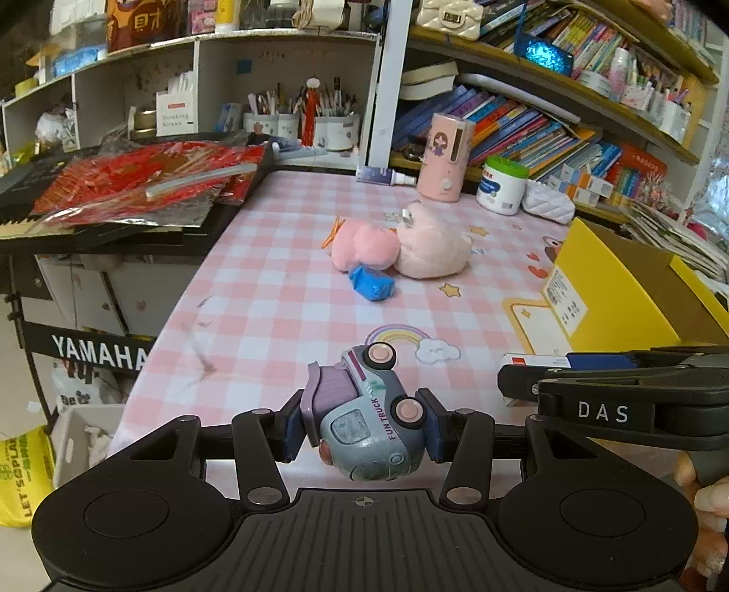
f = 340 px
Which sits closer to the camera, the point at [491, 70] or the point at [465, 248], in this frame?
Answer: point at [465, 248]
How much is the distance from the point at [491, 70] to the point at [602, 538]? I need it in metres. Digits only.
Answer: 0.842
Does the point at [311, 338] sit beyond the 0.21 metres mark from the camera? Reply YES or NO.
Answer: YES
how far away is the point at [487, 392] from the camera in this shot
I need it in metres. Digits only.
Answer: 0.284
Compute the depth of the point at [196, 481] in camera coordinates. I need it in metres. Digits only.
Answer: 0.060
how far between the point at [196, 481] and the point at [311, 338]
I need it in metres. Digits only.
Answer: 0.246
